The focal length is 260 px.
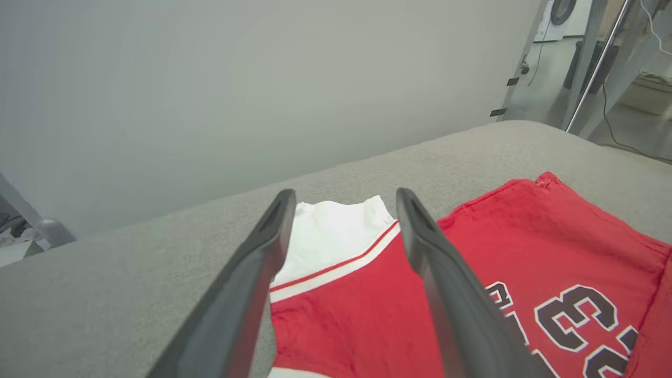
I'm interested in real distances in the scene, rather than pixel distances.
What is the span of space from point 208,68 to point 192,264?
13.92 inches

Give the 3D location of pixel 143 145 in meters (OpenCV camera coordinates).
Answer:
(-0.377, -0.069, 0.492)

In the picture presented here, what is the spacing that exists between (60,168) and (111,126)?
14.1 centimetres

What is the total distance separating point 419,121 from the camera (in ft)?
2.280

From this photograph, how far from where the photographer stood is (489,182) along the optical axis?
14.55 inches

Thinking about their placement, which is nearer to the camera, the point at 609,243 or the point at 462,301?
the point at 462,301

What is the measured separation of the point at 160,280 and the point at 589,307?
0.410m

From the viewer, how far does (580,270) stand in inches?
9.92

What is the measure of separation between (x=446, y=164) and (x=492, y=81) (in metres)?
0.455

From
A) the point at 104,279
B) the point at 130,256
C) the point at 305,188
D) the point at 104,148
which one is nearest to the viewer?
the point at 104,279

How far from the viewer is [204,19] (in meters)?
0.408

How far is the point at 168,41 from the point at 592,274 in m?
0.650

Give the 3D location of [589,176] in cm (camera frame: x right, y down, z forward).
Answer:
(39.9, -0.6, 38.5)

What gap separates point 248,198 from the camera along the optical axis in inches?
14.08

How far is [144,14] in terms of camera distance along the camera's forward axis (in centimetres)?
37.8

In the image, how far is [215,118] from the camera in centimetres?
51.0

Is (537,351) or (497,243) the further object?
(497,243)

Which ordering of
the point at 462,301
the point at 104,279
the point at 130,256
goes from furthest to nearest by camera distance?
the point at 130,256, the point at 104,279, the point at 462,301

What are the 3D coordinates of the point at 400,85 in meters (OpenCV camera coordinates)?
(0.156, -0.226, 0.609)

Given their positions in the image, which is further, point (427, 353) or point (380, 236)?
point (380, 236)

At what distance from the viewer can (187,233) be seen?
1.000ft

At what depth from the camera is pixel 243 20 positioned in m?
0.428

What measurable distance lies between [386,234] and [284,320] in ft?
0.436
